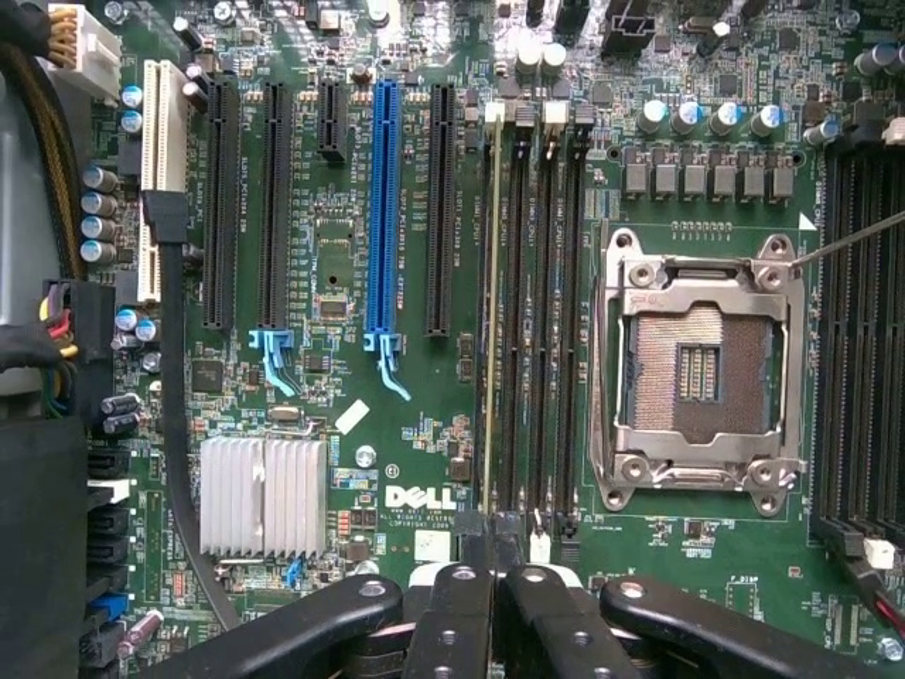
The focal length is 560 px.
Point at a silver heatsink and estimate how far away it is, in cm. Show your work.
Location: (262, 484)
Edges: (201, 495), (324, 498)
Size in the image = sqrt((324 - 201)**2 + (498 - 495)**2) = 123 px
Actual size ~ 4.4 cm
Distance from the camera = focal length * actual size / size in the image = 560 * 4.4 / 123 = 20.0 cm
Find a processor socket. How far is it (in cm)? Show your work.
Location: (699, 335)
Edges: (695, 490), (703, 258)
Size in the image = sqrt((703 - 695)**2 + (490 - 258)**2) = 232 px
Actual size ~ 8.3 cm
Distance from the camera = focal length * actual size / size in the image = 560 * 8.3 / 232 = 20.0 cm
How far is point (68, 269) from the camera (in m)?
0.21
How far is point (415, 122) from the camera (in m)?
0.21
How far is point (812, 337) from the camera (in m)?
0.20
